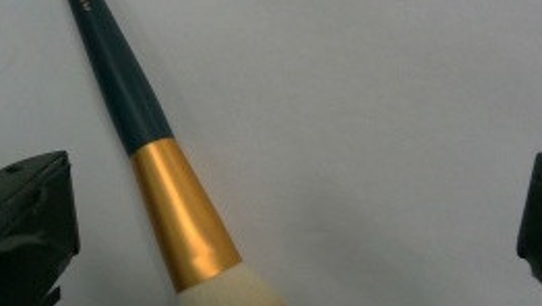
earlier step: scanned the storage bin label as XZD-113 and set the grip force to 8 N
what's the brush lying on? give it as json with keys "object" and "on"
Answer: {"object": "brush", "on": "plain light grey surface"}
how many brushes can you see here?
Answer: there's just one brush.
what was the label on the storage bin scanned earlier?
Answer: the storage bin label was XZD-113.
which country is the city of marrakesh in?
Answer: marrakesh is in morocco.
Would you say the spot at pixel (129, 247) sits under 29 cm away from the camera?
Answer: yes
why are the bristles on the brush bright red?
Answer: they're not red, they're a pale cream colour.
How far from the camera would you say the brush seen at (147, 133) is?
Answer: ~14.4 cm
